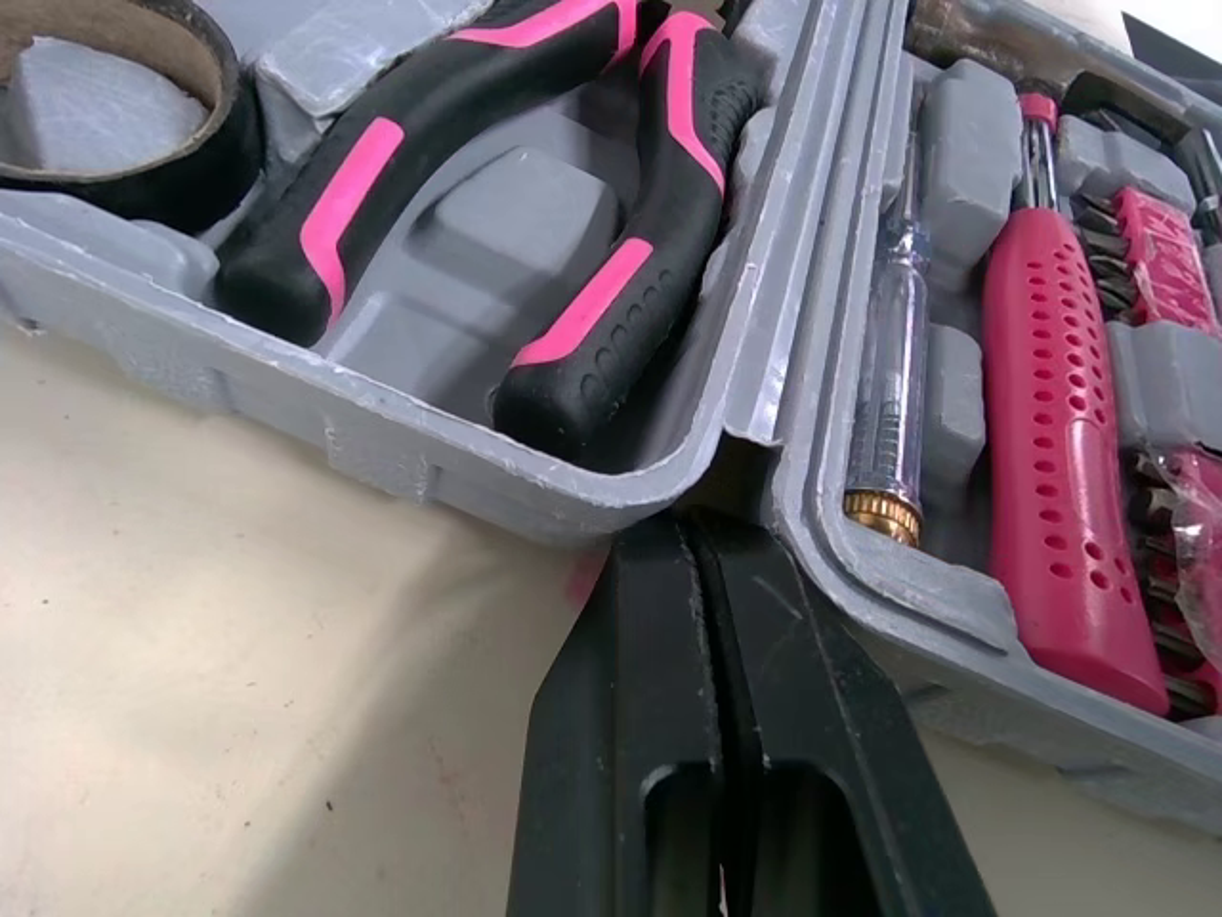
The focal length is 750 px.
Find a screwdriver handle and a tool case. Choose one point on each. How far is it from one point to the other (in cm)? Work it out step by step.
Screwdriver handle: pixel (1062, 564), depth ≈ 9.1 cm
Tool case: pixel (485, 253), depth ≈ 10.1 cm
Difference in the image plane ≈ 8.2 cm
Depth difference = 10.1 - 9.1 = 1.0 cm
Straight-line distance = sqrt(difference in the image plane^2 + depth difference^2) = sqrt(8.2^2 + 1.0^2) = 8.3 cm
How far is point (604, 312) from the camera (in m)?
0.087
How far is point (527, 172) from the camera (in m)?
0.108
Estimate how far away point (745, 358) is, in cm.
8.6
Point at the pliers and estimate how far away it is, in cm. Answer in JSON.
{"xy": [298, 256], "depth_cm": 8.2}
